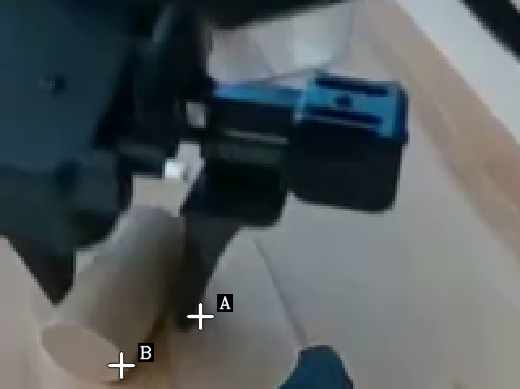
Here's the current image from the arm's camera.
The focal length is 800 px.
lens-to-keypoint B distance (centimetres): 27.6
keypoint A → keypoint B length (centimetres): 3.8
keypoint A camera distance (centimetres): 30.2
